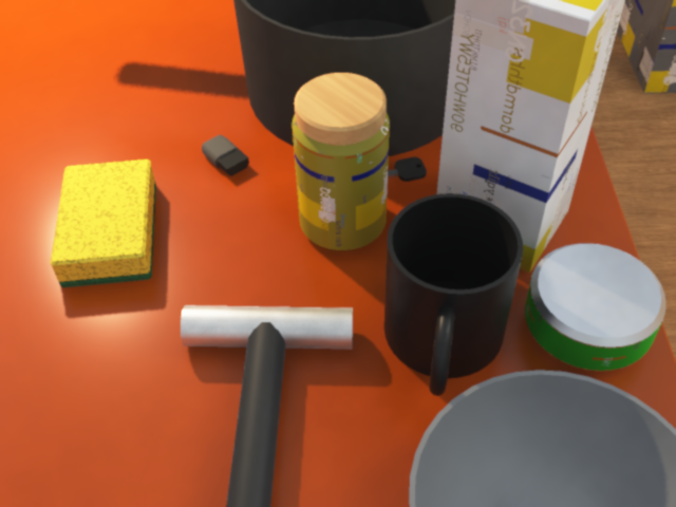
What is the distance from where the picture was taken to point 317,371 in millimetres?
540

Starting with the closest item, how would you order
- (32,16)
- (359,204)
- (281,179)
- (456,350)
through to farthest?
1. (456,350)
2. (359,204)
3. (281,179)
4. (32,16)

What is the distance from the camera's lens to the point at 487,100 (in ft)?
1.665

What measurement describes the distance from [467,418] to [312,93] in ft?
0.744

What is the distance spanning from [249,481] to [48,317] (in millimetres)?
203

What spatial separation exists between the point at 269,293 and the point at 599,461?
0.241 m

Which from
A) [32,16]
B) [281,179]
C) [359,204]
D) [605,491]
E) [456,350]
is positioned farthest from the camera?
[32,16]

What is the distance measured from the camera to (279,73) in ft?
2.073

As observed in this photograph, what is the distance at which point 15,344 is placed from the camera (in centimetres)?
55.9

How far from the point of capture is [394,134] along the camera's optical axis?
2.152ft

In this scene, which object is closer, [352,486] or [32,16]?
[352,486]

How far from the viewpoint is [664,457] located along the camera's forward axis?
1.516 ft

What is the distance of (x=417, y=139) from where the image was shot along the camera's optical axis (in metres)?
0.671

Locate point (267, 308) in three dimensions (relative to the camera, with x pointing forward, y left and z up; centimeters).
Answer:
(54.3, 4.6, -3.6)

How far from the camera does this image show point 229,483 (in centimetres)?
47.0

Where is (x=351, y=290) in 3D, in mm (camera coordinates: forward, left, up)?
(583, -9, -26)

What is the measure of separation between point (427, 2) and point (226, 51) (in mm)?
188

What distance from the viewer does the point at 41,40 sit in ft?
2.586

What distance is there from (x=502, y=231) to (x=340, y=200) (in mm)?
112

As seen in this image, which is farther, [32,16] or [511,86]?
[32,16]

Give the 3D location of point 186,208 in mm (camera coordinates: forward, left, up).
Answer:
(639, 116, 34)

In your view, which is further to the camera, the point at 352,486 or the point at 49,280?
the point at 49,280

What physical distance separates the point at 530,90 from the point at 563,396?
0.179 metres
